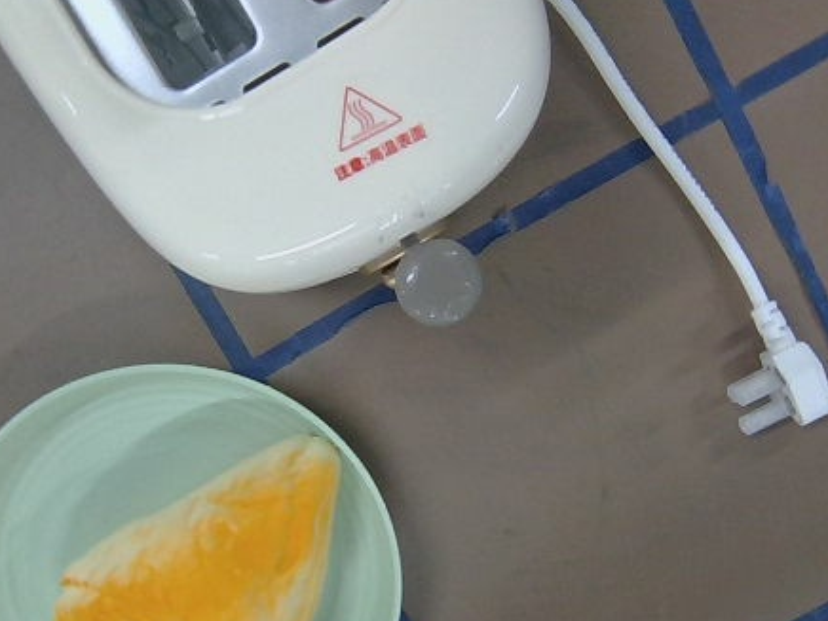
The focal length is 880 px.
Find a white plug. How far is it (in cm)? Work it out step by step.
Position in the image: (794, 384)
Endpoints: (732, 384), (813, 353)
Size in pixels = sqrt((813 - 732)**2 + (384 - 353)**2) = 87 px
True size ~ 3.6 cm
Distance = focal length * true size / size in pixels = 880 * 3.6 / 87 = 36.4 cm
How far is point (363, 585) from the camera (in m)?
0.401
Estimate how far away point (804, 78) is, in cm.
37.8
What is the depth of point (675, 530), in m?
0.413
